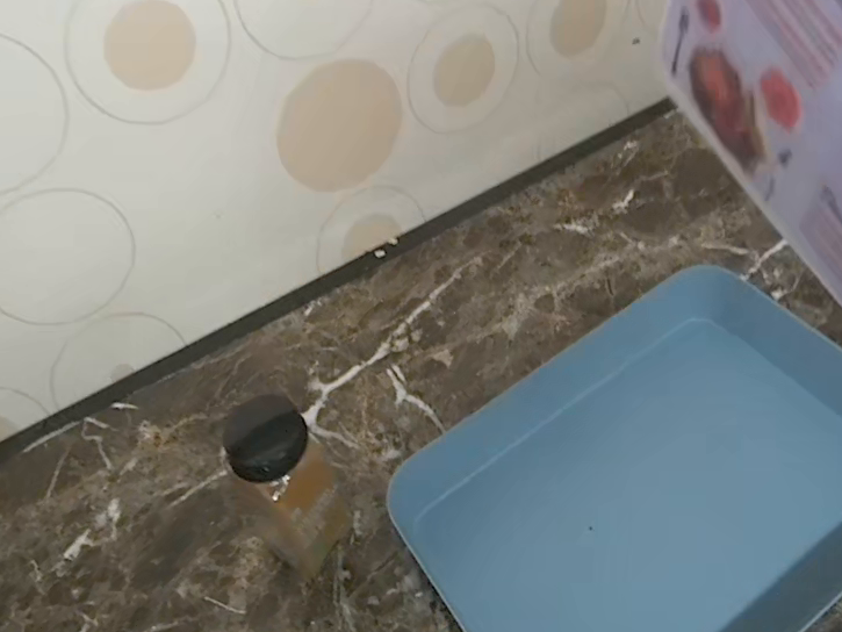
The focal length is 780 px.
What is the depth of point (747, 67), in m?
0.186
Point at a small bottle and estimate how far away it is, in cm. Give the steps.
Pixel: (281, 473)
Endpoints: (245, 510), (326, 462)
Apparent size = sqrt((326 - 245)^2 + (510 - 462)^2) = 94 px
Real size: about 4.9 cm
Depth = focal length * real size / apparent size = 780 * 4.9 / 94 = 40.7 cm
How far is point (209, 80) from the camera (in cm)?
53.4
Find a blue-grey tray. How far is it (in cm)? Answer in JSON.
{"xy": [653, 511], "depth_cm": 44.7}
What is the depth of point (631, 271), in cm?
58.2
